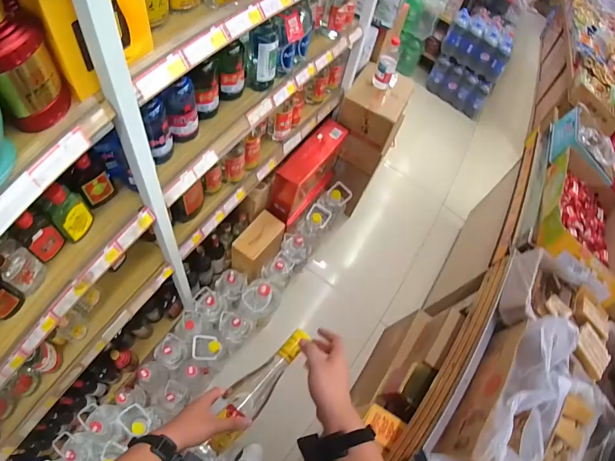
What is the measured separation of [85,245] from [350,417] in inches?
21.90

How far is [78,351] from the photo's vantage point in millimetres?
791

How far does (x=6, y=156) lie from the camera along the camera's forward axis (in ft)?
1.17

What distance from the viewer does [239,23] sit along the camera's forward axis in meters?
0.58

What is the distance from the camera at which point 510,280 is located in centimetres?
93.5

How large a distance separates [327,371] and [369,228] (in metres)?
2.69

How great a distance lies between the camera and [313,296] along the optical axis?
6.049ft

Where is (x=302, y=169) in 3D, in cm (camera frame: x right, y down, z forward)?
(-1.4, -20.7, 131.8)

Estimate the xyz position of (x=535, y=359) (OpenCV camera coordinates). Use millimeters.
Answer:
(552, 268, 753)

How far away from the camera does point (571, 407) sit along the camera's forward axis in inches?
29.60

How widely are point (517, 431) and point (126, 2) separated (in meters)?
1.11

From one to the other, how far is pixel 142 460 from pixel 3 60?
1.761 feet

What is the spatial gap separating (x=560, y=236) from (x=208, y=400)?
2.995ft

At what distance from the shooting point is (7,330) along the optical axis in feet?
1.74

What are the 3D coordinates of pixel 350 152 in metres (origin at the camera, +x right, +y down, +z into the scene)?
(0.180, -0.313, 1.544)

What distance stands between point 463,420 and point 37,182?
0.91 m

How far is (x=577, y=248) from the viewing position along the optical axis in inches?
32.98

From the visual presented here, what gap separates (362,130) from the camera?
54.87 inches
